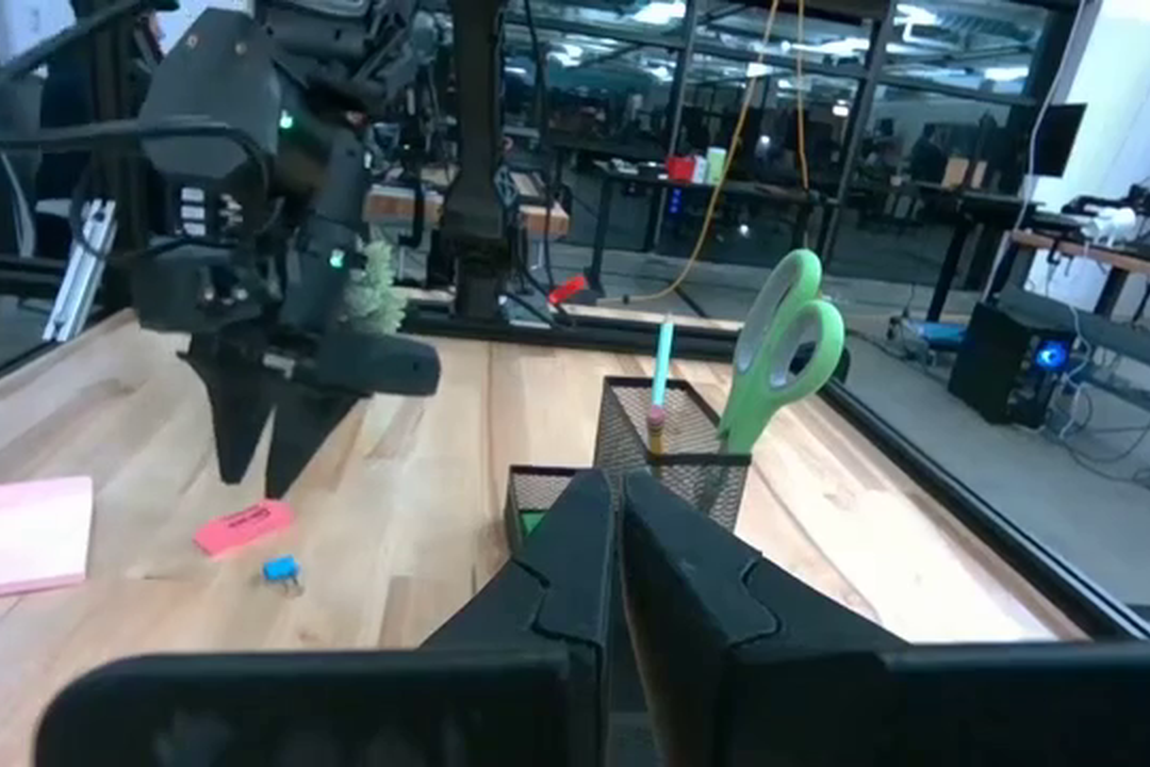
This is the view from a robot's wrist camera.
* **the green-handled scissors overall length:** 88 millimeters
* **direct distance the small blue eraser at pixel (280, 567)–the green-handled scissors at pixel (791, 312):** 282 millimeters
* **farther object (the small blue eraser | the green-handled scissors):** the small blue eraser
